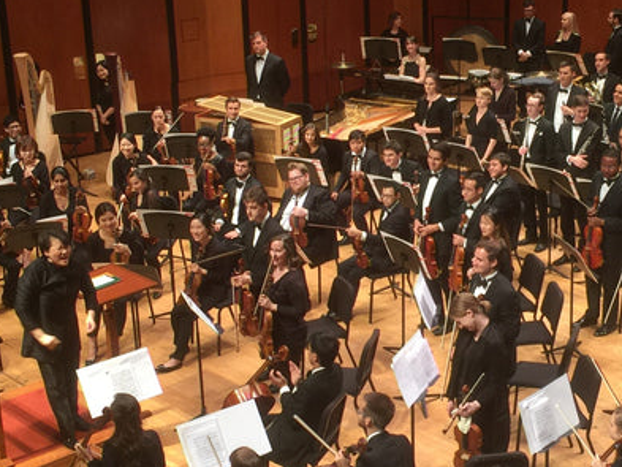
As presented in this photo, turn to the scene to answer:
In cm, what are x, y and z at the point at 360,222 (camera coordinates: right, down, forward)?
(48, -11, 1141)

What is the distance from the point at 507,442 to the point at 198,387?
307cm

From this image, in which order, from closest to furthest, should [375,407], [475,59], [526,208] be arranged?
[375,407] → [526,208] → [475,59]

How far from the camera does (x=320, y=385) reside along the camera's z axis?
25.8 ft

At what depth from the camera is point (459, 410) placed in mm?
7421

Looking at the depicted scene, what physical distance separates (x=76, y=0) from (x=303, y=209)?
720cm

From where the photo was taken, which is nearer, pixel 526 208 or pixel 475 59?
pixel 526 208

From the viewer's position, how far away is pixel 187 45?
17.4 m

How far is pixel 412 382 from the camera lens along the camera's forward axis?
718 centimetres

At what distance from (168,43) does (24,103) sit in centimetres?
250

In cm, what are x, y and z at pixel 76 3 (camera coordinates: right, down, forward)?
(-316, -311, 1642)

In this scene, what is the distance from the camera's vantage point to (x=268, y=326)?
30.0ft

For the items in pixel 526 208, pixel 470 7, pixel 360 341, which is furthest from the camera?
pixel 470 7

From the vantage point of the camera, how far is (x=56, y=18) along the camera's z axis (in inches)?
642

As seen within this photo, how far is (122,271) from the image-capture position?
10193 mm

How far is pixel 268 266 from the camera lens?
9.86 metres

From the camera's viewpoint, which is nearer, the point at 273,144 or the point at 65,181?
the point at 65,181

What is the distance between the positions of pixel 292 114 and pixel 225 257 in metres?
4.61

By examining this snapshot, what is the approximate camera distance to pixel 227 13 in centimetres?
1764

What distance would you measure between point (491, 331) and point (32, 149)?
19.8 feet

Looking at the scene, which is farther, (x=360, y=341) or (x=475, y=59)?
(x=475, y=59)

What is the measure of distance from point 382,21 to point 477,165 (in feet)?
27.6

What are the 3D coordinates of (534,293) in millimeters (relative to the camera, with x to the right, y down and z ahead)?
(1799, 484, 9423)
